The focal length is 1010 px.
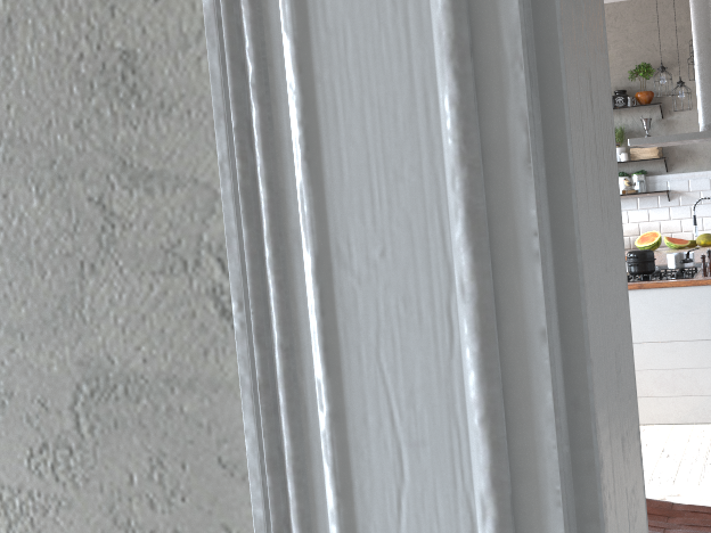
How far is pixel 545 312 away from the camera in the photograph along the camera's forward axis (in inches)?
21.9

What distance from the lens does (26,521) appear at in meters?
0.74

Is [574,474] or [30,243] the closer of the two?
[574,474]

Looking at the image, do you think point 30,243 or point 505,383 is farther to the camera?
point 30,243

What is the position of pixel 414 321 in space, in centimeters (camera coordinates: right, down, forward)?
(3, 3, 58)

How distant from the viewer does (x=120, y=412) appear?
0.70m

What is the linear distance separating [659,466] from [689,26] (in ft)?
16.8

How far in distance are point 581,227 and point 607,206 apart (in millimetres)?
99

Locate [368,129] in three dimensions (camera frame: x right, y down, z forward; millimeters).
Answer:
(8, -80, 586)

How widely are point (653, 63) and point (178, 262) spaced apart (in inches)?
351

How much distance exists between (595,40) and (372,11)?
0.58 feet

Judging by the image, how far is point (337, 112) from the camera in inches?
23.3

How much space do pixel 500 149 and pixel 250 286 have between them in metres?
0.17

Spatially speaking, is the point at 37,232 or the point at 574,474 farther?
the point at 37,232

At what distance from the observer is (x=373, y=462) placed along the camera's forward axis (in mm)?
602

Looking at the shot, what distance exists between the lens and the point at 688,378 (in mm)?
5790

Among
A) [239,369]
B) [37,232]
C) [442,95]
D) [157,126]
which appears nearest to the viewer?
[442,95]

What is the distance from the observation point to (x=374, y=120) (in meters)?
0.58

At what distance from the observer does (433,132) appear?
57cm

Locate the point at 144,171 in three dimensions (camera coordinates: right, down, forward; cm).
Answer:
(-14, -6, 67)

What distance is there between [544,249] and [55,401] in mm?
362

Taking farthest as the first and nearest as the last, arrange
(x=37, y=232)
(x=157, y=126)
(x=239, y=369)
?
(x=37, y=232)
(x=157, y=126)
(x=239, y=369)

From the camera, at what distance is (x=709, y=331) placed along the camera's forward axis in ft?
18.8
